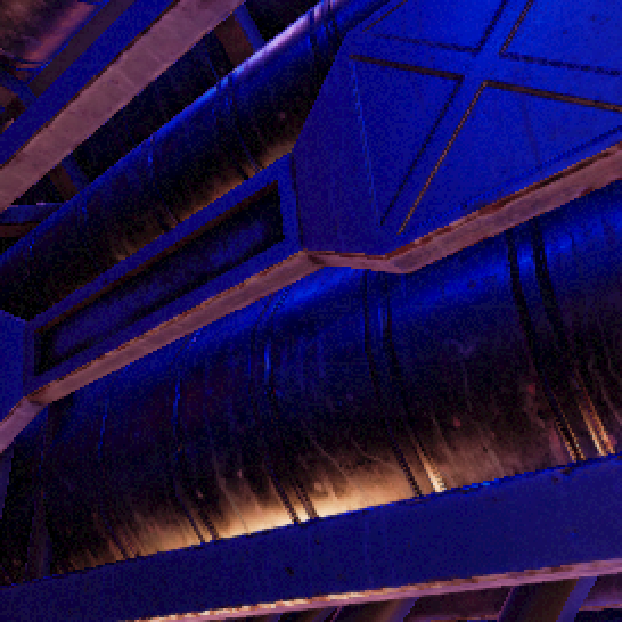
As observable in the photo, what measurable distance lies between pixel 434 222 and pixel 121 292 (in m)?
1.37

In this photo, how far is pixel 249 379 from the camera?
107 inches

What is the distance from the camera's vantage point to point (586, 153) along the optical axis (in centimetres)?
170

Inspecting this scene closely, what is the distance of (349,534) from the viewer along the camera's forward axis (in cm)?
170

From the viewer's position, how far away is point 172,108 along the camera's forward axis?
4.44 metres

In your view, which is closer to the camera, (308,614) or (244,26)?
(308,614)

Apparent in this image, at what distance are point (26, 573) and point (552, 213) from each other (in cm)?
273

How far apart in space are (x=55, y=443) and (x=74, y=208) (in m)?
1.22

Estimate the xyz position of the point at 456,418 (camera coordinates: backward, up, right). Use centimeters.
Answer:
(-225, -33, 42)

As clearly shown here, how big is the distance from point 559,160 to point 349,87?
27.3 inches

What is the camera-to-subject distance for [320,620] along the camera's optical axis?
139 inches

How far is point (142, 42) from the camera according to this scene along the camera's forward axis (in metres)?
2.94

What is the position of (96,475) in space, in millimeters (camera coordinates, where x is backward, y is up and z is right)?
(-3122, -744, -972)

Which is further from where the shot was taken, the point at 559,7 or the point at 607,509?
the point at 559,7

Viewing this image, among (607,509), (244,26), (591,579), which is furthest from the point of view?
(244,26)

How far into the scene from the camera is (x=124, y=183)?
137 inches

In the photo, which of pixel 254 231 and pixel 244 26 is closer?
pixel 254 231

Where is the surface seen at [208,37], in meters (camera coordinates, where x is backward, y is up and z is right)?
(-4.26, 1.48, -0.60)

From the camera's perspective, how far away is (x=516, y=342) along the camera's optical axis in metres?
2.17

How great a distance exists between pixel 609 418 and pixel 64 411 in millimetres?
2473

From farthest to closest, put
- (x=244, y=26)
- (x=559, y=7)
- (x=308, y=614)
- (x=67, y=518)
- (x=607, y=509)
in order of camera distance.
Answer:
(x=244, y=26) > (x=308, y=614) > (x=67, y=518) > (x=559, y=7) > (x=607, y=509)

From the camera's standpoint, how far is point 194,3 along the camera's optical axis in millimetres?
2839

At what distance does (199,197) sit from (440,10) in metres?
1.48
